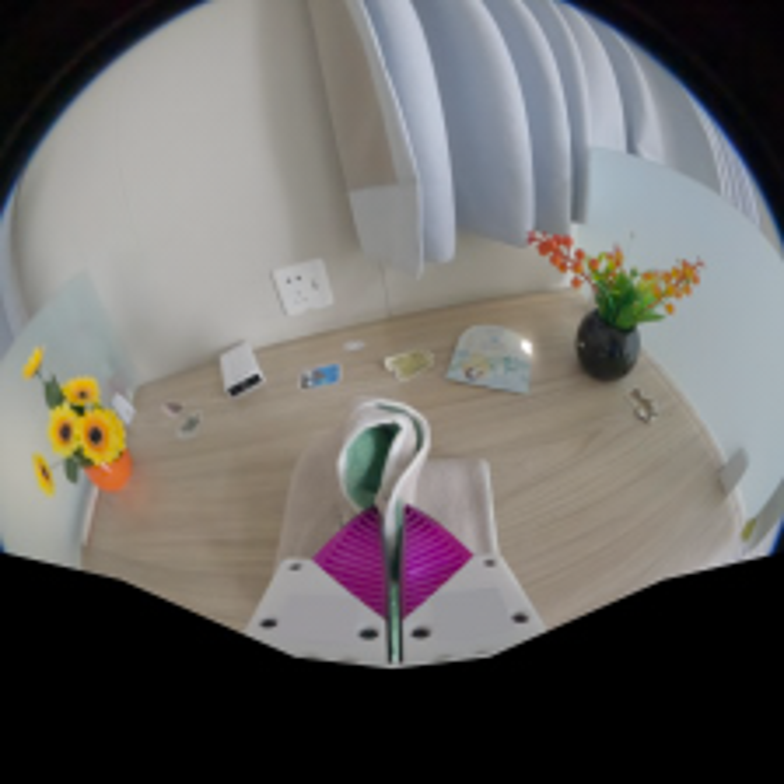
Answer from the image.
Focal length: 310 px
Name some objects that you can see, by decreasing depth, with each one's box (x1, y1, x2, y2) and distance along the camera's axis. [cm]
white wall socket: [273, 259, 332, 315]; 47.6 cm
white electronic device: [220, 343, 266, 399]; 45.6 cm
blue card: [301, 364, 340, 388]; 45.4 cm
light blue mouse pad: [444, 326, 532, 392]; 42.3 cm
black vase: [578, 312, 640, 382]; 33.1 cm
orange flower bouquet: [528, 231, 704, 382]; 29.5 cm

